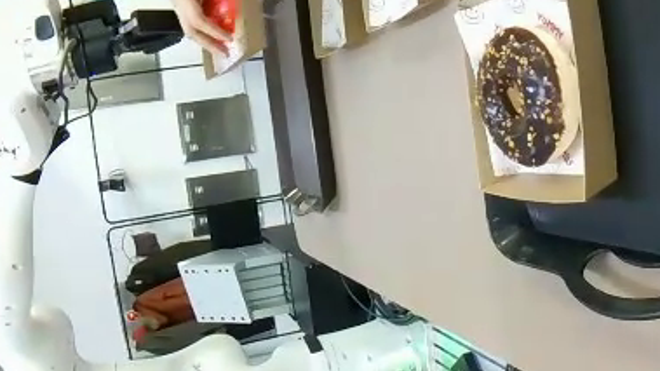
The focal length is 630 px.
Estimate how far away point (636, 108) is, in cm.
33.9
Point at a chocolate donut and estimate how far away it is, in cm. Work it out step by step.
Pixel: (518, 75)
Edges: (512, 28), (527, 166)
Apparent size = sqrt((527 - 512)^2 + (166 - 28)^2) = 139 px
Real size: about 9.3 cm
Depth = focal length * real size / apparent size = 630 * 9.3 / 139 = 42.2 cm
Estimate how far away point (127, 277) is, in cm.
399.6
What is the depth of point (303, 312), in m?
1.974
